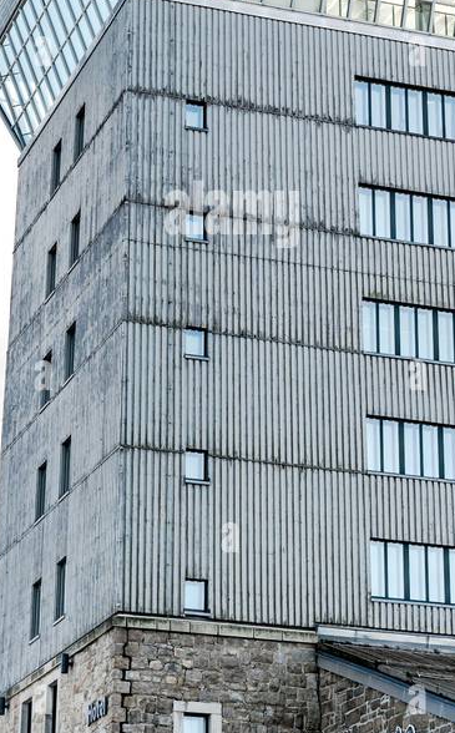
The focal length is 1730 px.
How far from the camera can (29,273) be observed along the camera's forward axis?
5247 cm

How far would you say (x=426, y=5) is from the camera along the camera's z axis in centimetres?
4841

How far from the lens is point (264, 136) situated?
45.8 m

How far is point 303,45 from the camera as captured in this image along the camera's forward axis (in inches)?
1848

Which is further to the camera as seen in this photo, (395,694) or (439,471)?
(439,471)

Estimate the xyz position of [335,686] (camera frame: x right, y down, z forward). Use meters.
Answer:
(2.53, 7.43, 40.64)

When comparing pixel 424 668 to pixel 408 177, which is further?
pixel 408 177

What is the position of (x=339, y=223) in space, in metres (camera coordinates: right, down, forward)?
(3.00, -3.81, 45.95)

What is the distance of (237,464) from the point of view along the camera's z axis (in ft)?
140

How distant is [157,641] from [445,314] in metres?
12.3

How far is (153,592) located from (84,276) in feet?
32.4

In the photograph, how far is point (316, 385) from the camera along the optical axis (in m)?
44.3

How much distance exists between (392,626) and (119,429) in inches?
326

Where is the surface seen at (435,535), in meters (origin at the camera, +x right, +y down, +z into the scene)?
(5.28, 4.27, 44.03)

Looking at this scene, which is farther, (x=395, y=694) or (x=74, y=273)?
(x=74, y=273)

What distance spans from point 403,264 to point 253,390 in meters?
5.85

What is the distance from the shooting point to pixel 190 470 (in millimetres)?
42390

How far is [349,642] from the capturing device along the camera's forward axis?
138 feet

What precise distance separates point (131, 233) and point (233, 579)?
914 cm

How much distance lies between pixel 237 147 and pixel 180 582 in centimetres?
1179

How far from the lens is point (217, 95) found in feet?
150
